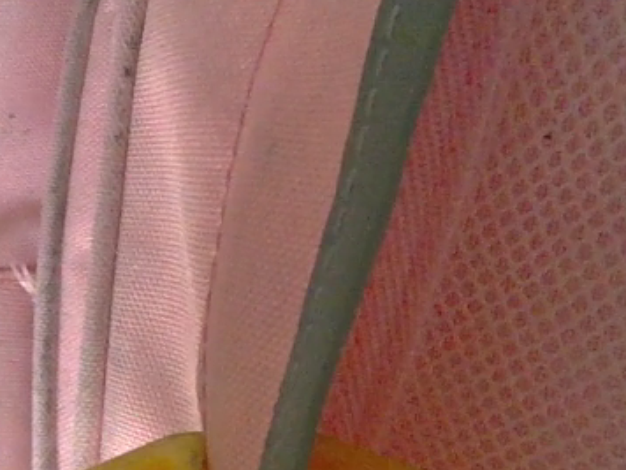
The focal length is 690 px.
From the viewpoint of this photo, the surface at [604, 465] is 9.7cm away.
Between the surface at [109, 245] and the surface at [247, 210], the greater distance from the camera belongs to the surface at [109, 245].
In this image, the depth of the surface at [269, 391] is roughly 6.8cm.
From where the picture was taken, the surface at [361, 25] is about 6.3cm away.
